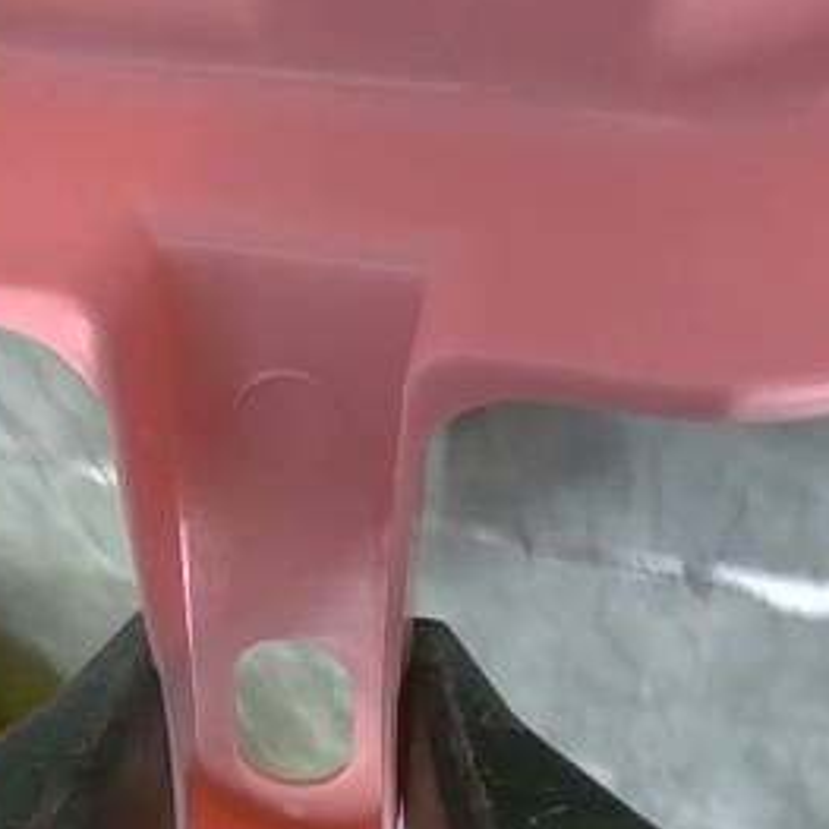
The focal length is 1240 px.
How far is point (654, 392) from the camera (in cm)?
9.3
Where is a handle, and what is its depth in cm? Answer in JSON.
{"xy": [256, 367], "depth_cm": 10.7}
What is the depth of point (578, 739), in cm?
18.9
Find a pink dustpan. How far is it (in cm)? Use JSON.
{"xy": [348, 83], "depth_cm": 11.1}
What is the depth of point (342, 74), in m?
0.110
